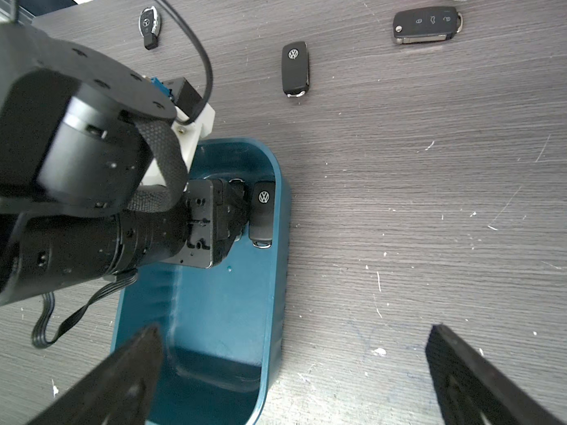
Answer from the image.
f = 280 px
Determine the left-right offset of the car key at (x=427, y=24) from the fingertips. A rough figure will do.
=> 0.13 metres to the right
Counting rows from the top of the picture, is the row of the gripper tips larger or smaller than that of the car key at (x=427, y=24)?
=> larger
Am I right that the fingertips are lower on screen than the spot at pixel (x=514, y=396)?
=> no
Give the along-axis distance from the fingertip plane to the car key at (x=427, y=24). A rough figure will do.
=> about 0.28 metres
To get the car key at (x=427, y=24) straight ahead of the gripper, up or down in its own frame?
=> up
